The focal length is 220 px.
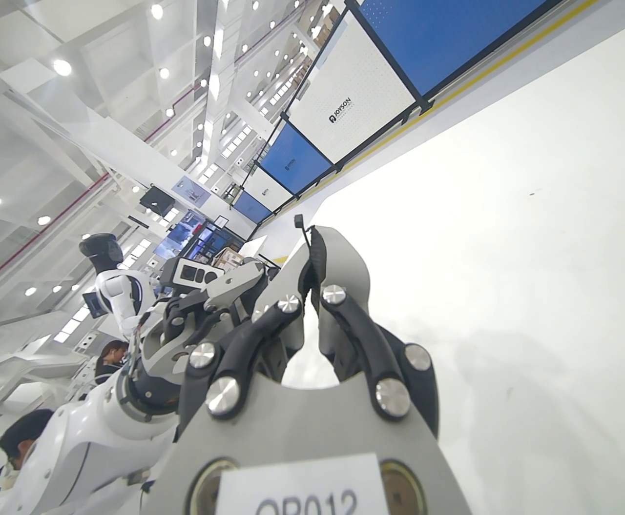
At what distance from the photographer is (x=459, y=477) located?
0.456ft

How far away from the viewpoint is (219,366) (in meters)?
0.066

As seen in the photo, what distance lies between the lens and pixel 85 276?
4.385 metres

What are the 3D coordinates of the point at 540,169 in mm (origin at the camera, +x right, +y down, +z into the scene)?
(214, -73, 220)

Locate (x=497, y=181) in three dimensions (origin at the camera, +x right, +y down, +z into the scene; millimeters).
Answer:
(195, -69, 251)

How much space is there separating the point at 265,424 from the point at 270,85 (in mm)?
6735

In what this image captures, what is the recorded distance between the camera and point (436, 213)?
11.69 inches

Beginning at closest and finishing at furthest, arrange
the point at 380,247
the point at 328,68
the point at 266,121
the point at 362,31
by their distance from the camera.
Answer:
the point at 380,247
the point at 362,31
the point at 328,68
the point at 266,121

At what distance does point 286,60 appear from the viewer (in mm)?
5347

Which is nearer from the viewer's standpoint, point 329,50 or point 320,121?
point 329,50

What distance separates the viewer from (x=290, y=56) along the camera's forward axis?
17.563 ft

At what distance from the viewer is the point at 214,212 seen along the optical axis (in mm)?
4242

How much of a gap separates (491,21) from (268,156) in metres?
2.834

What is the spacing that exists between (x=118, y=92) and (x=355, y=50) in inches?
164.62

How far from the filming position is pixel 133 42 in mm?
3234

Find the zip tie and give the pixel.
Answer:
(298, 222)

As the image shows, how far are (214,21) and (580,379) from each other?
588.8 centimetres

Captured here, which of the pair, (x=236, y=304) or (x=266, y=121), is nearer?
(x=236, y=304)
